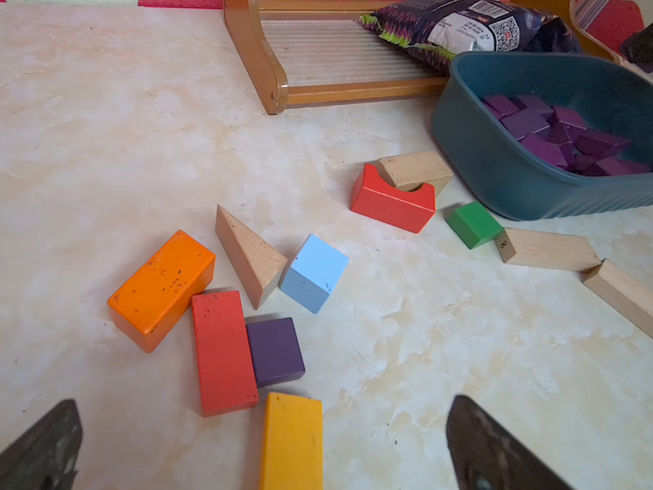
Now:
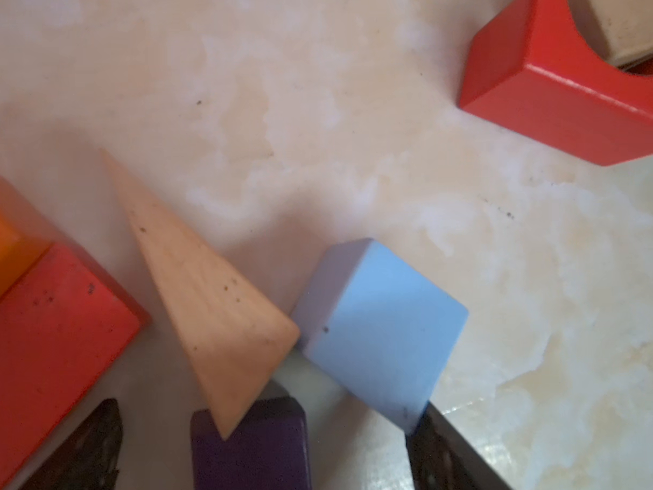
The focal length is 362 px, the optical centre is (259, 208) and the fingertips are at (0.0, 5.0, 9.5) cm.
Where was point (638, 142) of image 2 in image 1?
[419, 218]
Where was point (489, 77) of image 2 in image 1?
[356, 195]
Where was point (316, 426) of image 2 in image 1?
[298, 325]
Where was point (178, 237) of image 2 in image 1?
[245, 228]
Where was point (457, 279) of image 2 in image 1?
[357, 273]
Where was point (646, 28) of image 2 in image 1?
[406, 177]
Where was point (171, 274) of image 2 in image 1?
[243, 239]
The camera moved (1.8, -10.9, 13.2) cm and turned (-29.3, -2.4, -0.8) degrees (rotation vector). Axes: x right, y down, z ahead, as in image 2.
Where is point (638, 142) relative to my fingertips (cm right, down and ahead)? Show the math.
Match in image 1: (419, 218)
Lens distortion: small
With the camera's turn undone = (419, 218) rotated by (29.3, 2.4, 0.8) degrees = (461, 19)
Disparity in x = 461 - 638 = -177 px
Pixels from centre = 461 - 259 = 202 px
Depth = (focal length * move right - pixels from centre * move ahead) / disparity = (362 * 1.8 - 202 * 13.2) / (-177) = (651.6 - 2666.4) / (-177) = -2014.8 / (-177) = 11.4 cm
Right of the camera ~ 12.0 cm
Down from the camera ~ -1.9 cm
Offset = (right, down, depth) - fingertips = (12.0, -1.9, 11.4) - (0.0, 5.0, 9.5) = (12.0, -6.9, 1.9) cm
Between the fingers? no
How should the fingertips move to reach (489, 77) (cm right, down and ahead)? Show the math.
Match in image 1: (356, 195)
Lens distortion: small
With the camera's turn undone = (356, 195) rotated by (29.3, 2.4, 0.8) degrees = (393, -12)
Disparity in x = 393 - 489 = -96 px
Pixels from centre = 393 - 259 = 134 px
Depth = (focal length * move right - pixels from centre * move ahead) / disparity = (362 * 1.8 - 134 * 13.2) / (-96) = (651.6 - 1768.8) / (-96) = -1117.2 / (-96) = 11.6 cm
Right of the camera ~ 7.4 cm
Down from the camera ~ -4.0 cm
Offset = (right, down, depth) - fingertips = (7.4, -4.0, 11.6) - (0.0, 5.0, 9.5) = (7.4, -9.0, 2.1) cm
Between the fingers? no
